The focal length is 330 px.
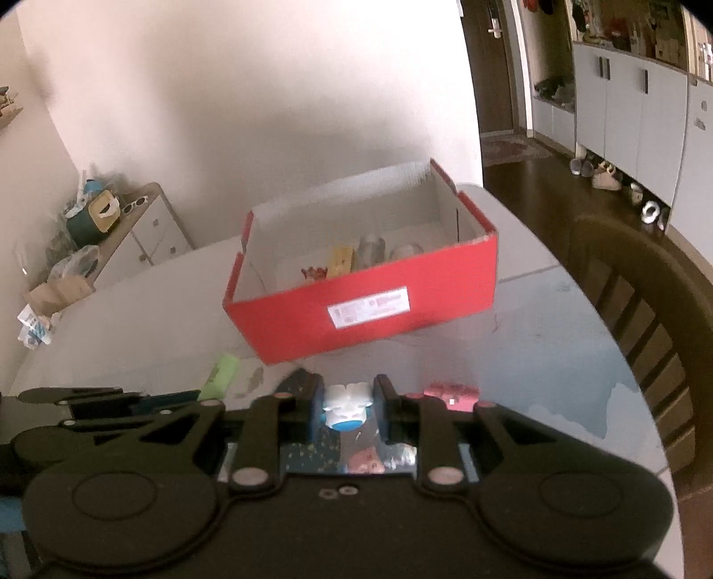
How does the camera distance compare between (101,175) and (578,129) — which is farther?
(578,129)

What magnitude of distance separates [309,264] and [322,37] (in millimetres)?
918

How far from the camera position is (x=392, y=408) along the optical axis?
0.101 m

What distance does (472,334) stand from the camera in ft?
1.146

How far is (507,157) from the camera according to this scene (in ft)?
7.276

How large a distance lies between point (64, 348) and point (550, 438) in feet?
2.944

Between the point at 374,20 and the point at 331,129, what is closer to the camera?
the point at 374,20

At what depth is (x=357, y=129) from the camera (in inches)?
44.12

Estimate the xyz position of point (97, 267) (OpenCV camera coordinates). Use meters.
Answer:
(-0.745, -0.105, 0.778)

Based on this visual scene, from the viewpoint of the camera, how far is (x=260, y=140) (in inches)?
43.71

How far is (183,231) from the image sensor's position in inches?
51.89

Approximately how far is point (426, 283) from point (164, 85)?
1.222 m

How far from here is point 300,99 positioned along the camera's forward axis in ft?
3.339

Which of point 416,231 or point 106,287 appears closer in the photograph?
point 416,231

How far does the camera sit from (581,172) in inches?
72.69

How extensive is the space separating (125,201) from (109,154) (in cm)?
22.9

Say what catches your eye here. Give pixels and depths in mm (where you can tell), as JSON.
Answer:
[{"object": "open red box", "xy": [370, 312], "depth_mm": 342}, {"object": "wooden chair", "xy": [642, 290]}]

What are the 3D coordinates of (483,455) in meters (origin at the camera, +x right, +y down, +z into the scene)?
(0.035, 0.040, 0.075)
